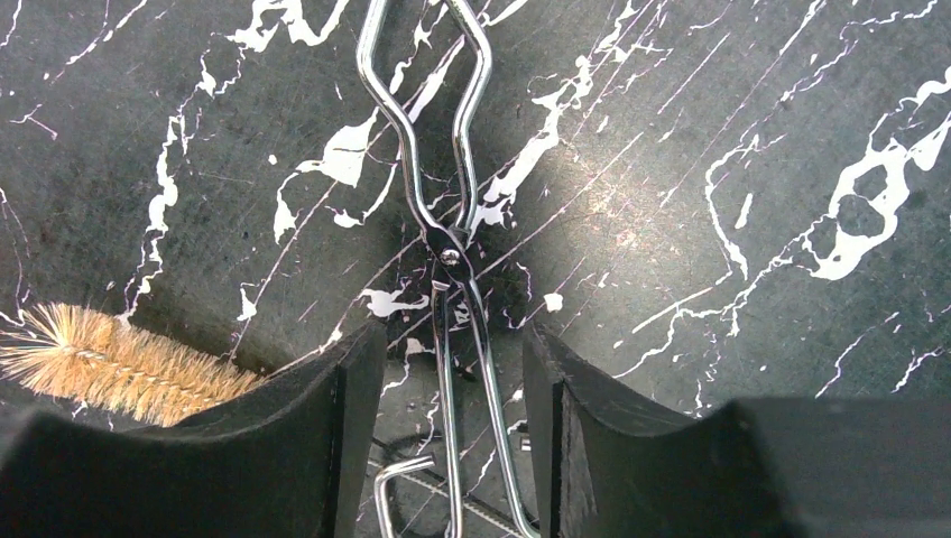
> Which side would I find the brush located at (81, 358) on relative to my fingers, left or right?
I'd say left.
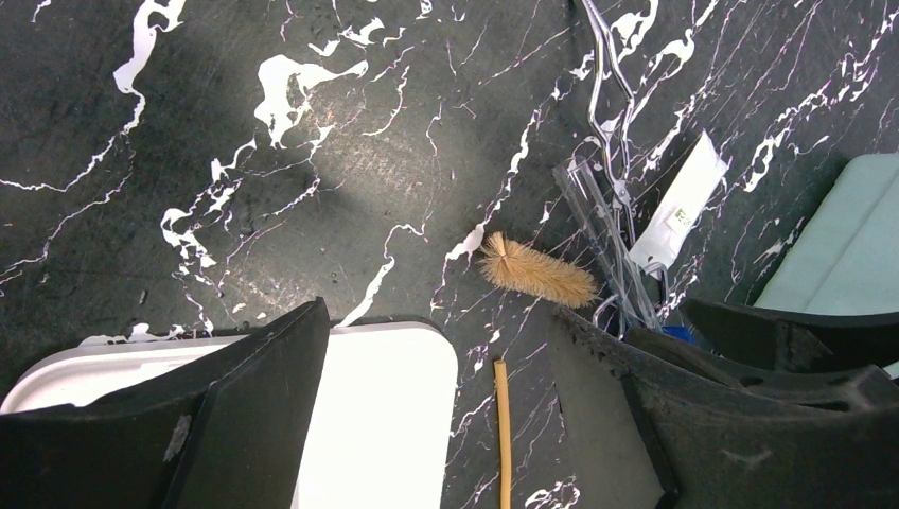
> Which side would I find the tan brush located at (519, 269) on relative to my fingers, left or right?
I'd say right.
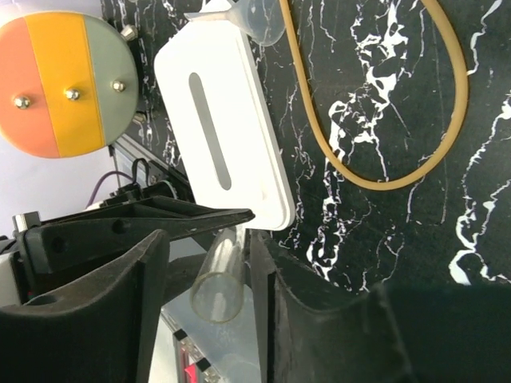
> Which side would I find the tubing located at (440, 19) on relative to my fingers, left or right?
I'd say right.
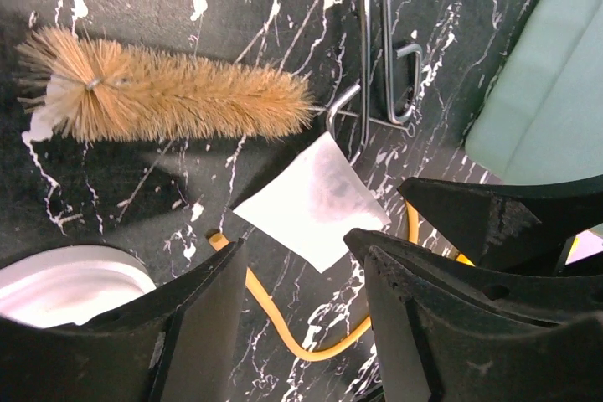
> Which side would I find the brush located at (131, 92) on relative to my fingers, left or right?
I'd say left.
